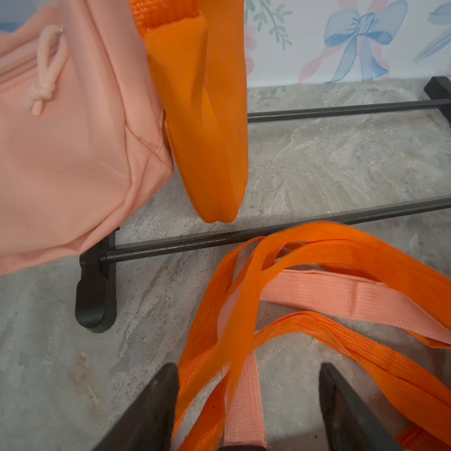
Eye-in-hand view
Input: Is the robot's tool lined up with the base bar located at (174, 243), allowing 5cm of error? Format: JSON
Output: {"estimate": false}
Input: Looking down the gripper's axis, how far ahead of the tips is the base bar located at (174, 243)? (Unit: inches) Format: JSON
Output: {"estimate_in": 7.2}
